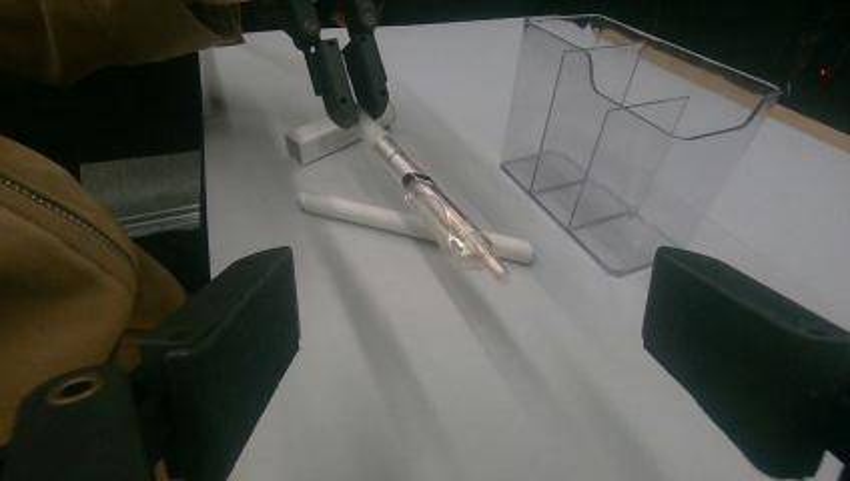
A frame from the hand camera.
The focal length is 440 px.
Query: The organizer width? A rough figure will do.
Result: Around 13 cm.
